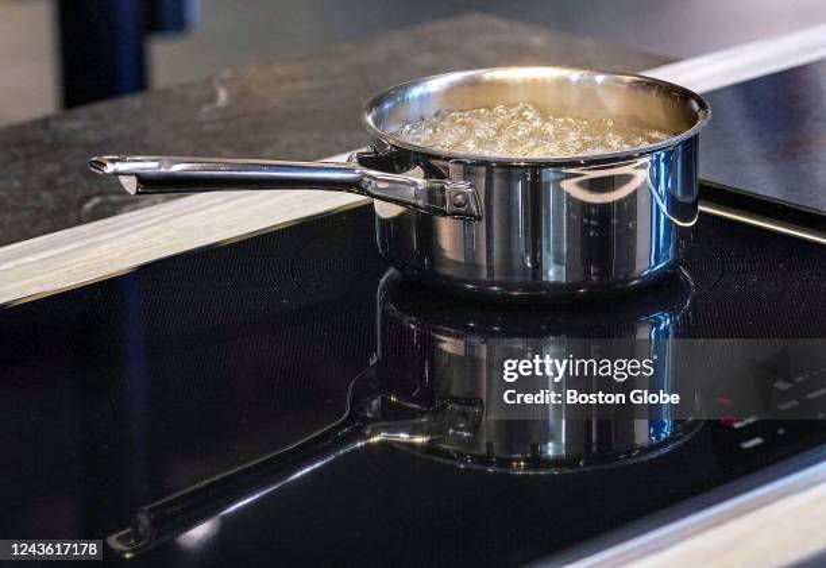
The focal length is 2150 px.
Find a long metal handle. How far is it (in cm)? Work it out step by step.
Position in the image: (289, 178)
Edge pixels: (89, 165), (478, 197)
Span in the image = √((478 − 89)² + (197 − 165)²) = 390 px
Physical span ≈ 20.1 cm
Depth = focal length × physical span / span in the image = 2150 × 20.1 / 390 = 110.8 cm
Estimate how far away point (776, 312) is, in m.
1.143
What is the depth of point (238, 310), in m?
1.185
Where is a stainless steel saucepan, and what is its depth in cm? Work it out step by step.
Position in the image: (494, 192)
Edge pixels: (95, 170), (694, 192)
Span in the image = √((694 − 95)² + (192 − 170)²) = 599 px
Physical span ≈ 31.4 cm
Depth = focal length × physical span / span in the image = 2150 × 31.4 / 599 = 112.7 cm
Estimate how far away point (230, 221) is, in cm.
131.7
